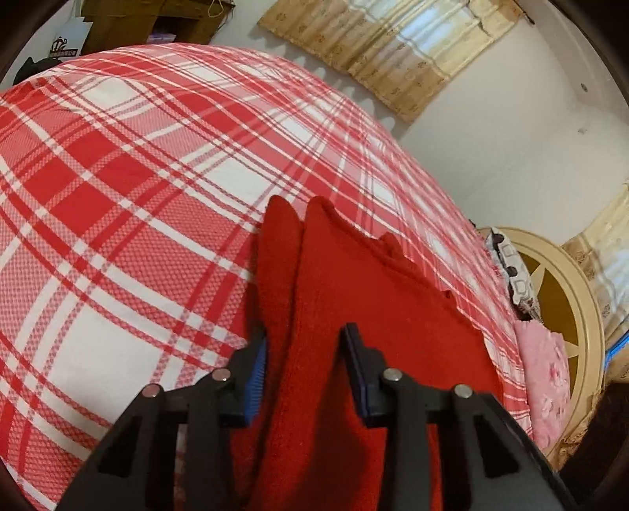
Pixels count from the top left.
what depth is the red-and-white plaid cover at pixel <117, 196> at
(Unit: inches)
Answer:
~4.0 in
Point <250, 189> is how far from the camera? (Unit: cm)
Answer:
~17.6 cm
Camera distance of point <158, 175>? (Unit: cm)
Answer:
~12.8 cm
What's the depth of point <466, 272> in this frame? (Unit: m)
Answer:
~0.457 m
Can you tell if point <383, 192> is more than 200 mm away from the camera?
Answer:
yes
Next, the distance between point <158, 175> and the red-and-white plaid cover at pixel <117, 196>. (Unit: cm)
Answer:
~3.4 cm
